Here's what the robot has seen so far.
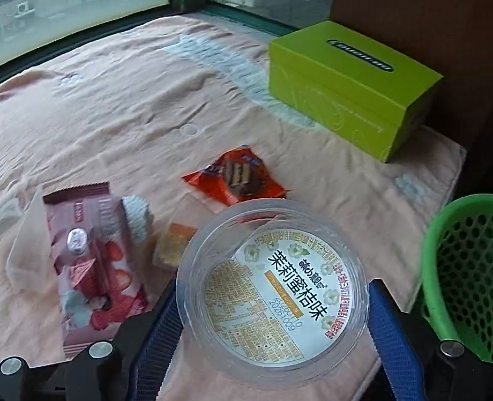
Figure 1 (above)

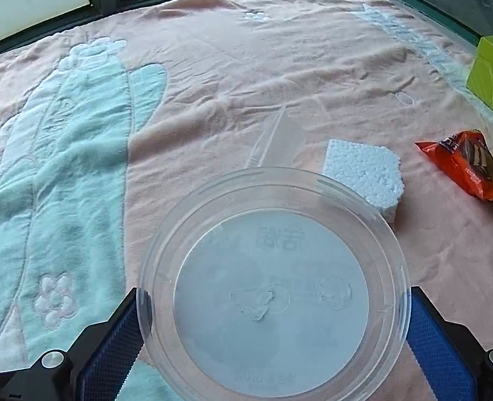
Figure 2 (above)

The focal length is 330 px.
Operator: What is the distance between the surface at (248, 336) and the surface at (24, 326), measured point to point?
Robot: 16.9 centimetres
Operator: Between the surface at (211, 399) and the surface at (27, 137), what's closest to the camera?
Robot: the surface at (211, 399)
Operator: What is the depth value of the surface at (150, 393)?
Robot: 16.1 centimetres
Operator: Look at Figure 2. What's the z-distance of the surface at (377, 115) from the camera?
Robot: 31.9 centimetres
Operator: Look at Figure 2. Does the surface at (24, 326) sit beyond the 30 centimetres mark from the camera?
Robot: no
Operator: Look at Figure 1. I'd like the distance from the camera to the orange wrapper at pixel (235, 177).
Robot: 30.4 centimetres
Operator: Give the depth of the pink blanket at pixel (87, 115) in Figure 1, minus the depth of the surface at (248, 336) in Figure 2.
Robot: 29.1 centimetres
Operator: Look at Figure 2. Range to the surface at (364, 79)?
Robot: 36.1 centimetres
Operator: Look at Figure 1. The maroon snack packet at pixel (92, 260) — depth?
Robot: 21.6 centimetres
